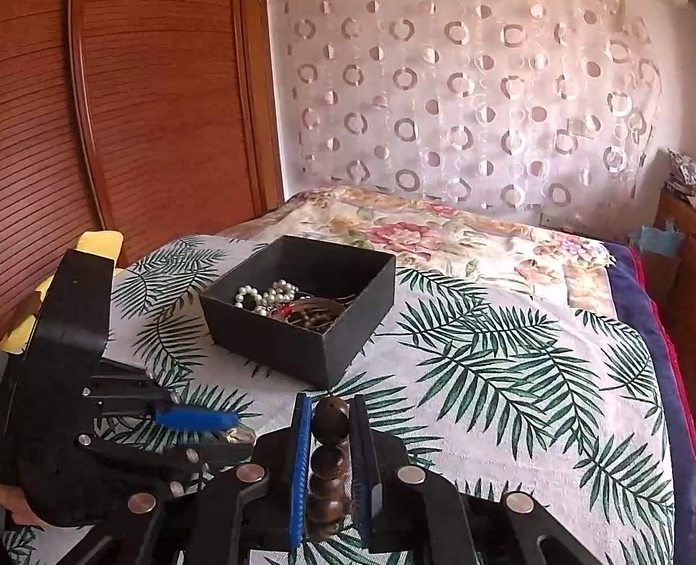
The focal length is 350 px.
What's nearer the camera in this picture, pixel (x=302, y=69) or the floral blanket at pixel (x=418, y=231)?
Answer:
The floral blanket at pixel (x=418, y=231).
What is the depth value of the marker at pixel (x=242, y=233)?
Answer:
Not visible.
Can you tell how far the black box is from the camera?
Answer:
23.1cm.
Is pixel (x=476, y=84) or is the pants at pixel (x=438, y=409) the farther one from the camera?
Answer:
Not in view.
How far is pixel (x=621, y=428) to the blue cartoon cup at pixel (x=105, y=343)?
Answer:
Not in view.
